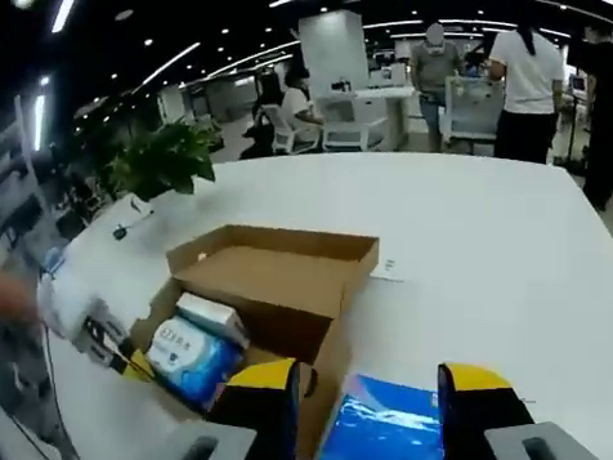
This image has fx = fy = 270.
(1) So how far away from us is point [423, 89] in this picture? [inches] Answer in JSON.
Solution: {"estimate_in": 90.9}
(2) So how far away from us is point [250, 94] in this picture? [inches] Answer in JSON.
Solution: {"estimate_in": 222.7}
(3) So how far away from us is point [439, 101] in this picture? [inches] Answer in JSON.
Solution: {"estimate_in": 86.1}
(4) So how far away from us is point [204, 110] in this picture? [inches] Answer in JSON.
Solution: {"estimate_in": 222.1}
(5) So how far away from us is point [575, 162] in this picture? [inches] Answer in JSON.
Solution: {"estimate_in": 76.2}
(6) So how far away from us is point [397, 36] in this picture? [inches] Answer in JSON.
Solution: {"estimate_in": 176.3}
